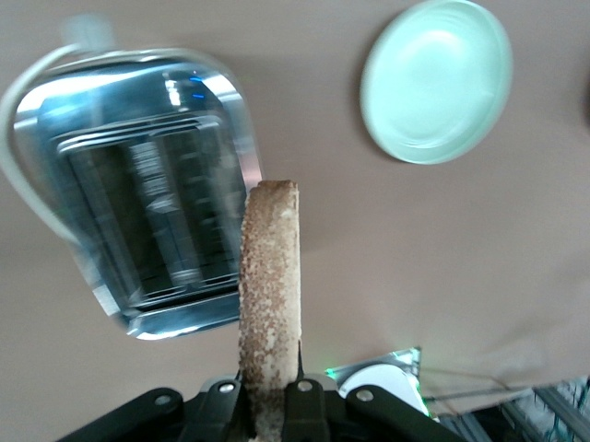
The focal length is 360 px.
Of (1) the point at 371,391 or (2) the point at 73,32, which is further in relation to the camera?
(2) the point at 73,32

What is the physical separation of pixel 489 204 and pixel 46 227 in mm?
649

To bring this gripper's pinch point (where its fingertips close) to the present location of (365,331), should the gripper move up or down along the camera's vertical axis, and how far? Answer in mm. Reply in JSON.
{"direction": "down", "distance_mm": 134}

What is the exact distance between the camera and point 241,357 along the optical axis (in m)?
0.117

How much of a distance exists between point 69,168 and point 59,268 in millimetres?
284

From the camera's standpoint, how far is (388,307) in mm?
636

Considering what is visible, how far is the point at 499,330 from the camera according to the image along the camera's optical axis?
28.95 inches

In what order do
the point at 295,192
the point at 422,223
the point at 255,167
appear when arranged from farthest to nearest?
the point at 422,223
the point at 255,167
the point at 295,192

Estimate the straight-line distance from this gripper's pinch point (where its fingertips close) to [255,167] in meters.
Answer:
0.177

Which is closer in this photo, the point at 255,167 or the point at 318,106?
the point at 255,167

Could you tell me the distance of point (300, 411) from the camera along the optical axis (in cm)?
10.0

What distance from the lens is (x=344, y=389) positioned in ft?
2.207

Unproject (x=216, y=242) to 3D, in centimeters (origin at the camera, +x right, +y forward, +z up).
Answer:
(-7.3, 31.7, -1.6)

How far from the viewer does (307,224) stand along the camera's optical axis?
1.731 feet

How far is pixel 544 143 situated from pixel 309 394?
24.23 inches

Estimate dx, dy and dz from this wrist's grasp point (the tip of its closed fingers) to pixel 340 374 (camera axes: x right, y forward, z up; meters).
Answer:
(0.092, 0.520, -0.225)

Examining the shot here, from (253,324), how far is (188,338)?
50.9 cm

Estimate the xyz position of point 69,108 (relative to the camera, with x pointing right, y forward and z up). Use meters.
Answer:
(-0.154, 0.239, 0.079)

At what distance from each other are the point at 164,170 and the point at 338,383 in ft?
1.873

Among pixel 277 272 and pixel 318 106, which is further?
pixel 318 106

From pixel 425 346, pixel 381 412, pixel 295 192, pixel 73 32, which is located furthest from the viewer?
pixel 425 346

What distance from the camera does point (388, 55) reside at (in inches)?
17.09

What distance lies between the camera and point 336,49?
432 millimetres

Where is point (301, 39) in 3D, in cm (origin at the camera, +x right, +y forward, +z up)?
(0.5, 41.9, 22.0)

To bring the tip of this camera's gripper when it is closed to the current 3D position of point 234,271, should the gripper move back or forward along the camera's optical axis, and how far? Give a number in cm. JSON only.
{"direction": "forward", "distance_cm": 17.3}

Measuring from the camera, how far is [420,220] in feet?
1.866

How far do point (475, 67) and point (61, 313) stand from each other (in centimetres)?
66.1
